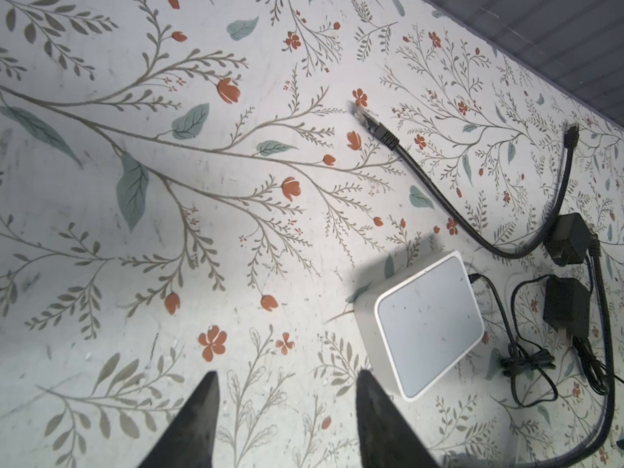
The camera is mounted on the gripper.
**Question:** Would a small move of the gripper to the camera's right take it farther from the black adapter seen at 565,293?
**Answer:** No

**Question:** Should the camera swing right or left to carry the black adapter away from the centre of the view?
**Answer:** Left

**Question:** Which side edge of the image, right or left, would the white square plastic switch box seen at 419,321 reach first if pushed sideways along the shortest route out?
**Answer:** Right

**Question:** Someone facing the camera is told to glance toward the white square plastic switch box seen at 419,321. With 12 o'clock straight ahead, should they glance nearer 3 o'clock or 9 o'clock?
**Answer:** 9 o'clock

